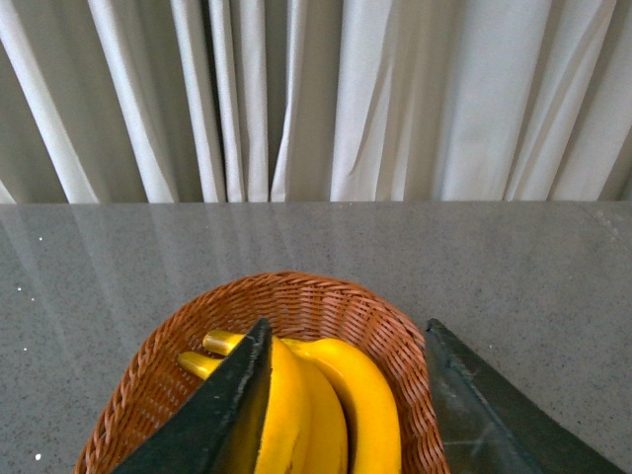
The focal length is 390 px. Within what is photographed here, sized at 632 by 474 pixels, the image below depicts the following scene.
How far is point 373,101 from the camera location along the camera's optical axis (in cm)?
54.1

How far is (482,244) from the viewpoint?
0.550 m

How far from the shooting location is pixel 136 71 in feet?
1.805

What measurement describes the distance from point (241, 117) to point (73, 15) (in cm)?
26.1

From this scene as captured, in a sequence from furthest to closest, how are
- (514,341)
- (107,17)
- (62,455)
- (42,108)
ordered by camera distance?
(42,108) → (107,17) → (514,341) → (62,455)

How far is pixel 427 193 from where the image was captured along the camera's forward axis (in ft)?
2.211

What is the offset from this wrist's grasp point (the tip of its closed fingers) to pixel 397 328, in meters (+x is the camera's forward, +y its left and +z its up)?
(0.234, -0.061, -0.051)

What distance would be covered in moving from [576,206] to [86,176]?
80.0cm

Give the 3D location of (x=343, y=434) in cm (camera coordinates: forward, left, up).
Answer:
(27.0, -1.8, -13.3)

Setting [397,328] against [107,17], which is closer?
[397,328]

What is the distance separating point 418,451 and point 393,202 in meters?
0.442

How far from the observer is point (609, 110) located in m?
0.555

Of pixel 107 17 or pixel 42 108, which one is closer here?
pixel 107 17

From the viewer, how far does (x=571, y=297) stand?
456mm

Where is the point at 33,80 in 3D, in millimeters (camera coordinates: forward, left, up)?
(539, 392, 224)

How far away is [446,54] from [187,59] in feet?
1.178

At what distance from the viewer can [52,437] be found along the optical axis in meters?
0.321

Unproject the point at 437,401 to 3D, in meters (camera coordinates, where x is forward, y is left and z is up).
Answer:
(0.089, -0.028, -0.036)

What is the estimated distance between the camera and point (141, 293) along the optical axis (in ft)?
1.550

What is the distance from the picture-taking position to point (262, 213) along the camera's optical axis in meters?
0.630

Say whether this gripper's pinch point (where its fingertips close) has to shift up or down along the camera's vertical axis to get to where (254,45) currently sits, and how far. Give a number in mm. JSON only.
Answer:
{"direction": "up", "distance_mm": 285}

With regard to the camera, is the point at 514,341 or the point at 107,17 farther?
the point at 107,17

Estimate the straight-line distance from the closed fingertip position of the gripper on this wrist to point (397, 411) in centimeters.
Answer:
24.3

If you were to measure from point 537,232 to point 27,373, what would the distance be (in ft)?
2.138

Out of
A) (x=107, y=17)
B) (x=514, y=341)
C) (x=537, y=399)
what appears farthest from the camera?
(x=107, y=17)

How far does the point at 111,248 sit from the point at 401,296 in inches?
15.87

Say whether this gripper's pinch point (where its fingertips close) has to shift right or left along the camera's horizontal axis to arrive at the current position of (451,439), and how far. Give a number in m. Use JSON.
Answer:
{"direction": "right", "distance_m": 0.021}
